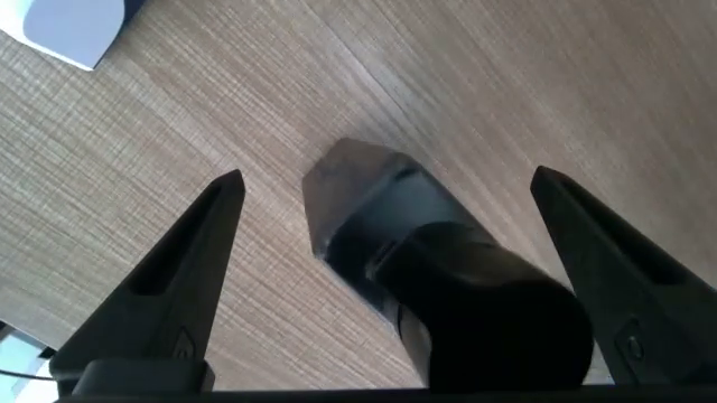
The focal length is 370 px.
Q1. So how much further back is the point at column 653, row 84 than the point at column 171, row 244, then?
a: 12 cm b: 7 cm
A1. a

Q2. farther from camera: the point at column 449, row 161 or the point at column 161, row 308?
a: the point at column 449, row 161 b: the point at column 161, row 308
A2. a

Q3. Depth-wise, which is further back, the point at column 344, row 39 or the point at column 158, row 344?
a: the point at column 344, row 39 b: the point at column 158, row 344
A3. a

Q4. camera to the point at column 43, row 222 distance pls
a: 9 cm b: 16 cm c: 5 cm d: 3 cm
A4. b

